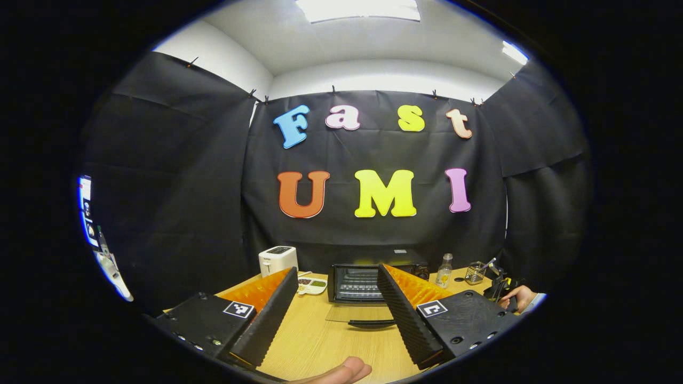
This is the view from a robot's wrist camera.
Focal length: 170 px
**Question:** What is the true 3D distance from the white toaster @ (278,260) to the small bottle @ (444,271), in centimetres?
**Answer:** 66.7 centimetres

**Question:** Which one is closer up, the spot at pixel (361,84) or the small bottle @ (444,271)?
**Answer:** The small bottle @ (444,271)

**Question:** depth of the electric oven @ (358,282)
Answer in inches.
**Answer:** 23.8 inches

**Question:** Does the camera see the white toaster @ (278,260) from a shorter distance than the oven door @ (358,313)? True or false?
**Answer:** False

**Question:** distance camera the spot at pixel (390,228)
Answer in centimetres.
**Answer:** 87.0 centimetres

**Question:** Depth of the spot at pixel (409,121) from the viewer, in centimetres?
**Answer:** 98.8 centimetres

